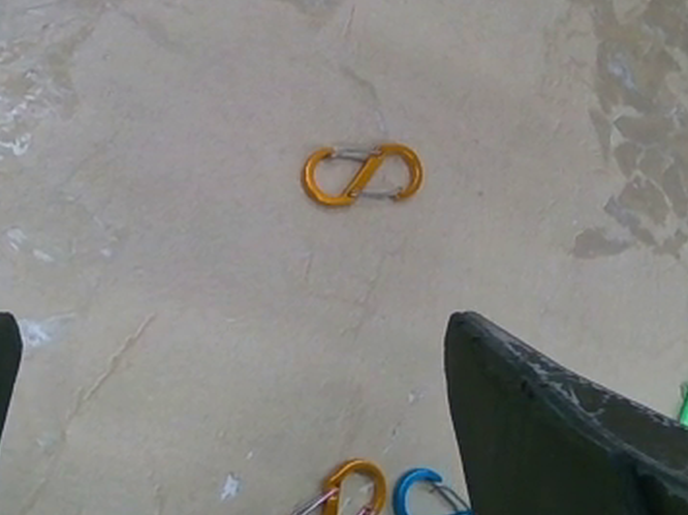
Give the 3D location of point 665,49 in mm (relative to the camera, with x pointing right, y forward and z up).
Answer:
(161, 388, 105)

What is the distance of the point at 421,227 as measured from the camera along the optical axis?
12.19 inches

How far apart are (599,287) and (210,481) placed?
0.192 metres

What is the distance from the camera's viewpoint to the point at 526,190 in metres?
0.336

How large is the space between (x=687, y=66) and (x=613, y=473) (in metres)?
0.364

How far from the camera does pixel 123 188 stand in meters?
0.257

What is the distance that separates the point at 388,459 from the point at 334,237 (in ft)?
0.282

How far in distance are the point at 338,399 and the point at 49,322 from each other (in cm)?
10.8

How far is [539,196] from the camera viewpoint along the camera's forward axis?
13.36 inches

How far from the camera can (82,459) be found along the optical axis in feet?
0.792

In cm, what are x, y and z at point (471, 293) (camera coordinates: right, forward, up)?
(5.2, 31.7, -1.4)

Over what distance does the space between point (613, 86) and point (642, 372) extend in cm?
13.4

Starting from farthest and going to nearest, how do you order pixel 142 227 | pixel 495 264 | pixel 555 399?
pixel 495 264, pixel 142 227, pixel 555 399

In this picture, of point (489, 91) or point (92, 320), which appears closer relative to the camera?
point (92, 320)

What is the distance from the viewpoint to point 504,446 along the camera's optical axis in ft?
0.377

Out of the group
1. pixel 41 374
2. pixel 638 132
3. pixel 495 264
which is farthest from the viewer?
pixel 638 132

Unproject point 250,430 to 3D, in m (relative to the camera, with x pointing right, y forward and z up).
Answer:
(-0.033, 0.268, -0.061)

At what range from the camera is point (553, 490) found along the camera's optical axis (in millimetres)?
98

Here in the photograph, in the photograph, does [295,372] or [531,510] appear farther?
[295,372]

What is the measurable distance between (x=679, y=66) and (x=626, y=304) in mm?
130

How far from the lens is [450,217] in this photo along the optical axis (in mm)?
316

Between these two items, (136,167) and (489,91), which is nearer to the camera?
(136,167)

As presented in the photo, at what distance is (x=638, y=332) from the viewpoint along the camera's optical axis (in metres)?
0.355
